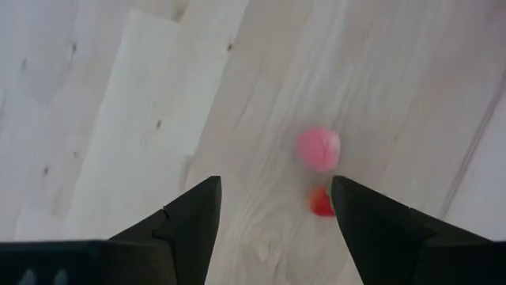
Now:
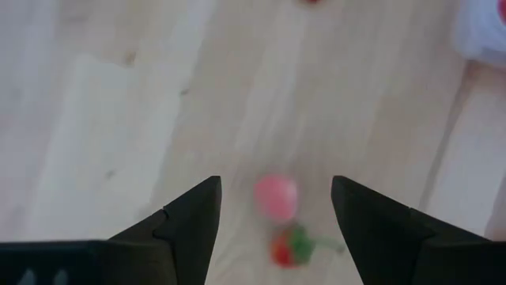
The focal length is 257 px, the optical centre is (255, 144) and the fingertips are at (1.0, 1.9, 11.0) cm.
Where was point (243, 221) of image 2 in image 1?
[283, 173]
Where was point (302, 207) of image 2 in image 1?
[342, 160]
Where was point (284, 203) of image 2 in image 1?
[326, 155]
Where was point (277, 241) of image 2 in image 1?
[315, 191]
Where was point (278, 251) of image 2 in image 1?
[317, 200]
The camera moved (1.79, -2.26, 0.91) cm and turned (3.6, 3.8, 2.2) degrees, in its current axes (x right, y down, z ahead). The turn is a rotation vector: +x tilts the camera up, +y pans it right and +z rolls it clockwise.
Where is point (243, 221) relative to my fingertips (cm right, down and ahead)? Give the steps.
Match in image 1: (283, 173)
Lens distortion: small
Corrected for the turn = (283, 173) rotated by (-3.6, -3.8, -2.2) degrees = (267, 189)
Disparity in y = 189 - 221 = -32 px
Pixels from centre = 189 - 144 = 45 px
Depth = (focal length * move down - pixels from centre * move ahead) / disparity = (257 * (-2.26) - 45 * 0.91) / (-32) = (-580.82 - 40.95) / (-32) = -621.77 / (-32) = 19.4 cm
Right of the camera = (x - centre x) * depth / focal length = (243 - 255) * 19.4 / 257 = -0.9 cm
Down from the camera = (y - centre y) * depth / focal length = (221 - 144) * 19.4 / 257 = 5.8 cm
From the fingertips = (right, down, depth) - fingertips = (-0.9, 5.8, 19.4) - (1.0, 1.9, 11.0) = (-1.9, 3.9, 8.4) cm
Would closing now pinch that exact spot? no
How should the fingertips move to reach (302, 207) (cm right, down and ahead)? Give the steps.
Match in image 1: (342, 160)
Lens distortion: small
Corrected for the turn = (342, 160) rotated by (-3.6, -3.8, -2.2) degrees = (325, 173)
Disparity in y = 173 - 207 = -34 px
Pixels from centre = 173 - 144 = 29 px
Depth = (focal length * move down - pixels from centre * move ahead) / disparity = (257 * (-2.26) - 29 * 0.91) / (-34) = (-580.82 - 26.39) / (-34) = -607.21 / (-34) = 17.9 cm
Right of the camera = (x - centre x) * depth / focal length = (302 - 255) * 17.9 / 257 = 3.3 cm
Down from the camera = (y - centre y) * depth / focal length = (207 - 144) * 17.9 / 257 = 4.4 cm
From the fingertips = (right, down, depth) - fingertips = (3.3, 4.4, 17.9) - (1.0, 1.9, 11.0) = (2.3, 2.5, 6.9) cm
Would closing now pinch that exact spot? no
